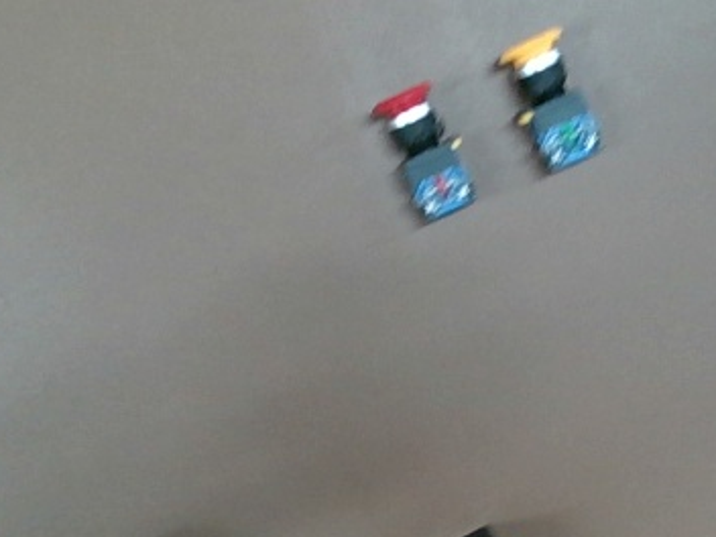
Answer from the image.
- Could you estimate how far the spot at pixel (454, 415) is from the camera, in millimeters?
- That's 523 mm.
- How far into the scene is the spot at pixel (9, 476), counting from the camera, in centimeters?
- Approximately 54.8 cm.
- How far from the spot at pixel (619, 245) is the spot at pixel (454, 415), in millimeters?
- I'd say 156 mm.
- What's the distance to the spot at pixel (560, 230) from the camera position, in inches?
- Maybe 19.8 in.
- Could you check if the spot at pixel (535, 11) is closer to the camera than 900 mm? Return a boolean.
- true
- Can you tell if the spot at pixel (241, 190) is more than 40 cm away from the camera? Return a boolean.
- true
